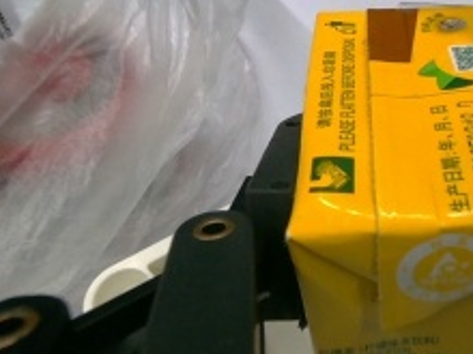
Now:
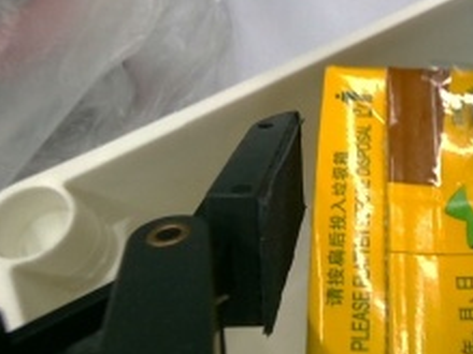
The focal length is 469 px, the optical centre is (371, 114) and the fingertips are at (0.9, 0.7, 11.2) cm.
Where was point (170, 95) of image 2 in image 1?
[211, 166]
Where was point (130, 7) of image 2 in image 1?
[185, 107]
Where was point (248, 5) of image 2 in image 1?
[273, 72]
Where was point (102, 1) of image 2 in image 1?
[166, 107]
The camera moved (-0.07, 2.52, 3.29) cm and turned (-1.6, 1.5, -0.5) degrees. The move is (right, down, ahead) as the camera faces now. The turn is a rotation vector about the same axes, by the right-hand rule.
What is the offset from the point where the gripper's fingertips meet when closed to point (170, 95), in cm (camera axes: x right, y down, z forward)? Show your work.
Same point in image 1: (211, 166)
Lens distortion: small
Without the rotation = (211, 166) rotated by (1.6, -1.5, 0.5) degrees = (197, 152)
Parallax in y = 152 - 95 = 57 px
Pixels from centre = 152 - 114 = 38 px
Depth = (focal length * move down - pixels from centre * move ahead) / parallax = (469 * 2.52 - 38 * 3.29) / 57 = (1181.88 - 125.02) / 57 = 1056.86 / 57 = 18.5 cm
Right of the camera = (x - centre x) * depth / focal length = (170 - 371) * 18.5 / 469 = -7.9 cm
Down from the camera = (y - centre y) * depth / focal length = (95 - 114) * 18.5 / 469 = -0.7 cm
From the fingertips = (right, down, depth) - fingertips = (-7.9, -0.7, 18.5) - (0.9, 0.7, 11.2) = (-8.8, -1.4, 7.3) cm
Would the fingertips close on that exact spot? no
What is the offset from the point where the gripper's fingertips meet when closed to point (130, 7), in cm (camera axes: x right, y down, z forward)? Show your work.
Same point in image 1: (185, 107)
Lens distortion: small
Without the rotation = (185, 107) rotated by (1.6, -1.5, 0.5) degrees = (171, 92)
Parallax in y = 92 - 7 = 85 px
Pixels from centre = 92 - 114 = -22 px
Depth = (focal length * move down - pixels from centre * move ahead) / parallax = (469 * 2.52 - (-22) * 3.29) / 85 = (1181.88 - (-72.38)) / 85 = 1254.26 / 85 = 14.8 cm
Right of the camera = (x - centre x) * depth / focal length = (130 - 371) * 14.8 / 469 = -7.6 cm
Down from the camera = (y - centre y) * depth / focal length = (7 - 114) * 14.8 / 469 = -3.4 cm
From the fingertips = (right, down, depth) - fingertips = (-7.6, -3.4, 14.8) - (0.9, 0.7, 11.2) = (-8.5, -4.1, 3.6) cm
Would the fingertips close on that exact spot? no
